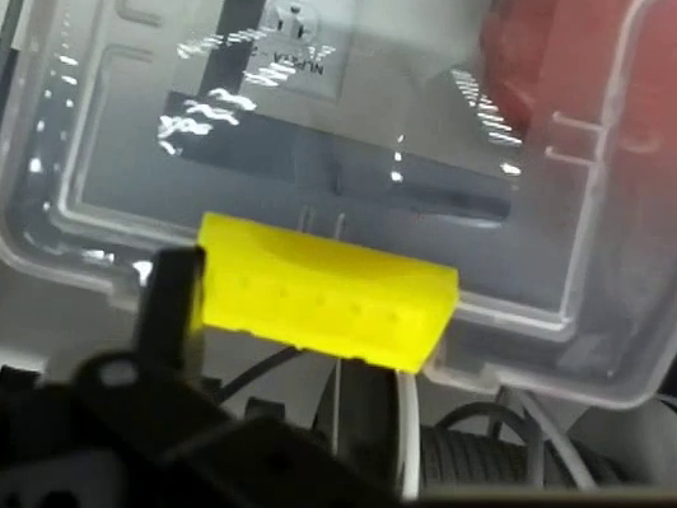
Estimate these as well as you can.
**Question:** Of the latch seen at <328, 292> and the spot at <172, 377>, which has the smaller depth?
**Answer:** The spot at <172, 377>

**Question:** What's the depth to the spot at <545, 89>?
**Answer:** Approximately 20.4 centimetres

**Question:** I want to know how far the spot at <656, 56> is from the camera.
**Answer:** Approximately 20.3 centimetres

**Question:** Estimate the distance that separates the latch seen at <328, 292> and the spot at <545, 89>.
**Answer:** Approximately 6.8 centimetres

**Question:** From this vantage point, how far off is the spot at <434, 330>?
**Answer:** Approximately 18.4 centimetres

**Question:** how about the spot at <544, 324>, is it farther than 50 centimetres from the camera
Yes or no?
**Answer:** No

